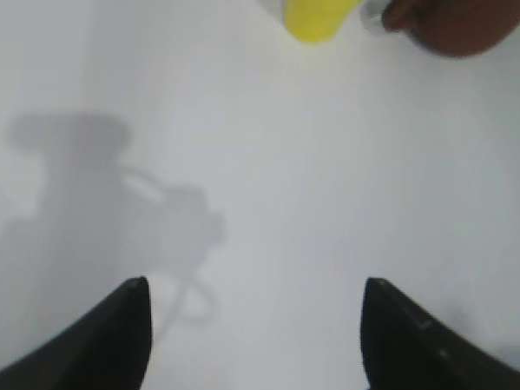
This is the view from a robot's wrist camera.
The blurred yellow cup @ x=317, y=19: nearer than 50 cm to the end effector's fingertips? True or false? True.
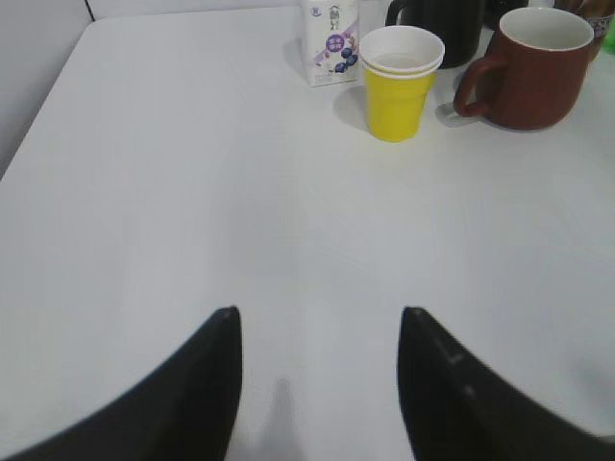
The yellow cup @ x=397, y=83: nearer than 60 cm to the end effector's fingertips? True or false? True.
